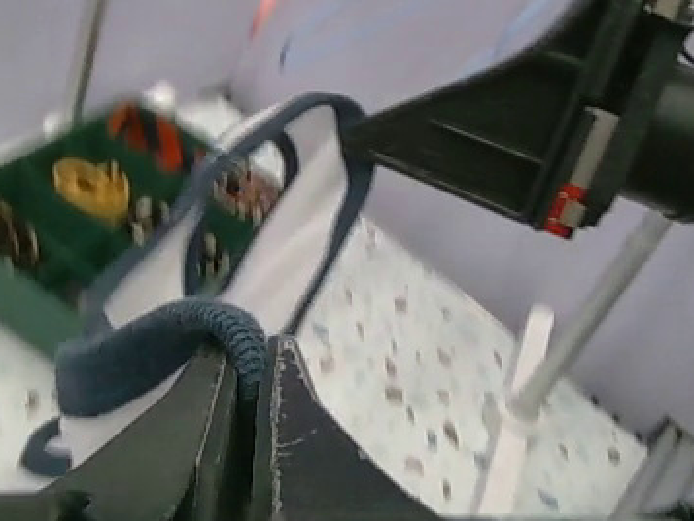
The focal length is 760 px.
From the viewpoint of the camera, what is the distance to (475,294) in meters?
0.993

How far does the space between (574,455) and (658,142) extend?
59.9 cm

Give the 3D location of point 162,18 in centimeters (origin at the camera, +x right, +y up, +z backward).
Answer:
(-22.9, 30.0, -91.1)

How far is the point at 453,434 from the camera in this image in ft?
2.516

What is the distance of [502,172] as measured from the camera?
30.0cm

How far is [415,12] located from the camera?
913 mm

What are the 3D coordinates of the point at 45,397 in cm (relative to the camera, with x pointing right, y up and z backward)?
(-25.0, -11.3, -61.7)

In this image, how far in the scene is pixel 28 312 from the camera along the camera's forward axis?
611mm

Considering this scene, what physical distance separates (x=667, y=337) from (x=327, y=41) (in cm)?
55.3

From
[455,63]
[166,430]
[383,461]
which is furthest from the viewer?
[455,63]

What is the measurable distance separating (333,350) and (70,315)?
0.955 feet

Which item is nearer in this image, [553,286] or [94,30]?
[94,30]

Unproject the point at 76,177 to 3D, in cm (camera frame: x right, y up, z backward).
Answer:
(-27.1, 8.3, -73.9)

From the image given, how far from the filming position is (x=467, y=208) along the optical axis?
95.9 cm

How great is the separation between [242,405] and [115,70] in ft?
2.889

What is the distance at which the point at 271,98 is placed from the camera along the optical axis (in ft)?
3.572

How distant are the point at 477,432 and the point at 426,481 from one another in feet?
0.312

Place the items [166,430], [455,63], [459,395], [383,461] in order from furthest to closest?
[455,63]
[459,395]
[383,461]
[166,430]

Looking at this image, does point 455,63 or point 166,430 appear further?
point 455,63

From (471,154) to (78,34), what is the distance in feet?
1.952

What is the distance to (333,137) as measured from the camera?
313 millimetres

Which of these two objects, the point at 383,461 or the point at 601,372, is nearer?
the point at 383,461

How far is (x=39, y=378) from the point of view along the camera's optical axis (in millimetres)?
628
